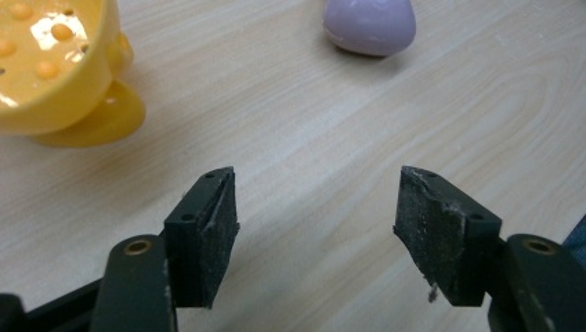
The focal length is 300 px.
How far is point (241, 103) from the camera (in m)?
0.15
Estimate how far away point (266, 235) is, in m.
0.12
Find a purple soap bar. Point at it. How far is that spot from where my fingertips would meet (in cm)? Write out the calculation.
Where the fingertips would meet: pixel (318, 186), depth ≈ 11.4 cm
Purple soap bar: pixel (369, 25), depth ≈ 15.1 cm
Ahead = object depth - fingertip depth = 15.1 - 11.4 = 3.7 cm
Right of the fingertips ≈ 2.9 cm
Down from the fingertips ≈ -7.9 cm
Straight-line distance = sqrt(ahead^2 + right^2 + down^2) = sqrt(3.7^2 + 2.9^2 + (-7.9)^2) = 9.2 cm
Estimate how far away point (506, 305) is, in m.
0.06
